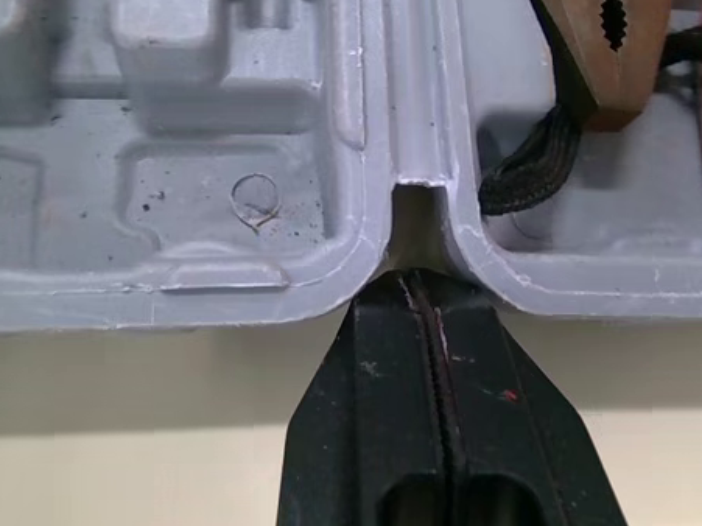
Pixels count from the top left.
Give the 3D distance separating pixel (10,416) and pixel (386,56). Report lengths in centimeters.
8 cm
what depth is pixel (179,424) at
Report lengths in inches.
4 in
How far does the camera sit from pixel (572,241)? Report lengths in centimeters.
10 cm
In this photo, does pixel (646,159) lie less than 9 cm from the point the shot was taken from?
No
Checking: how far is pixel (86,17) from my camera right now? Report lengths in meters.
0.10 m
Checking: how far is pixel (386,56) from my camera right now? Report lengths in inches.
4 in
